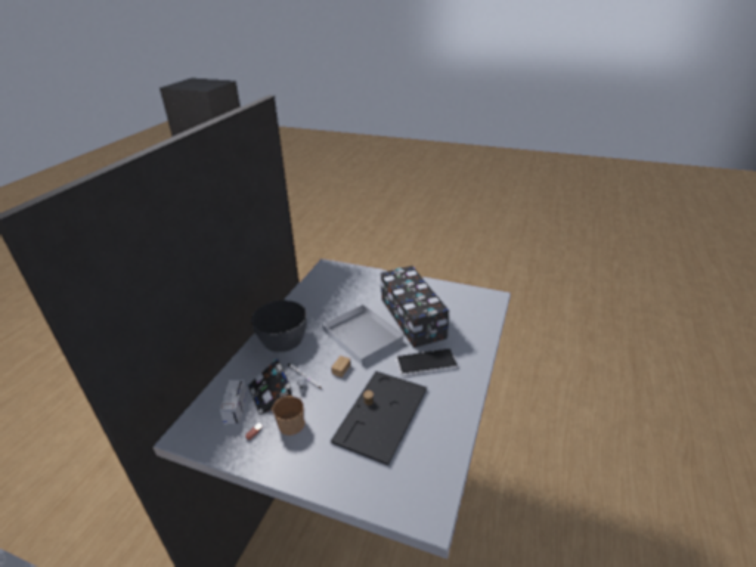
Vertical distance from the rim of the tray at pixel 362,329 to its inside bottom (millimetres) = 22
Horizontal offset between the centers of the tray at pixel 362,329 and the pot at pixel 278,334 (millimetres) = 207
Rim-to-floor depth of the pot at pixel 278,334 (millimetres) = 70
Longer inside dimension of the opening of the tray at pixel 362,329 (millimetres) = 169
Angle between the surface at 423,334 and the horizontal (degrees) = 90
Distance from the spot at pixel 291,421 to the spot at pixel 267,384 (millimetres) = 143
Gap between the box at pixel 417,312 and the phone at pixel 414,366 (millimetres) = 22
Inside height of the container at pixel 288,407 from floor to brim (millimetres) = 47
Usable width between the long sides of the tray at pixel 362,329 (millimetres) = 131
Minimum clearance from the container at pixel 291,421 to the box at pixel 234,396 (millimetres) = 79
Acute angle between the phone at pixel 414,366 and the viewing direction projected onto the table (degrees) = 80
